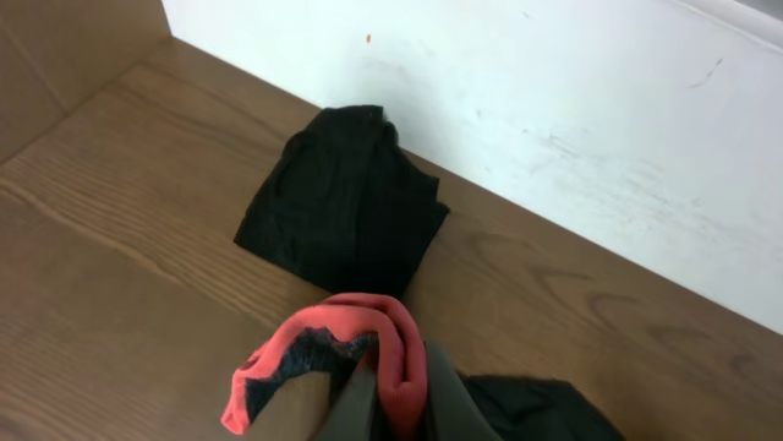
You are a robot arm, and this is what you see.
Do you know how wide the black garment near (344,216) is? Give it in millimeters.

Roughly 231mm

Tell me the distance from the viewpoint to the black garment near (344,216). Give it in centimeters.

Roughly 50.0cm

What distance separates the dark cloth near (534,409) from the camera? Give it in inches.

Roughly 19.8in

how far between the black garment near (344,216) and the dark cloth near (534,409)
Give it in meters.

Roughly 0.345m

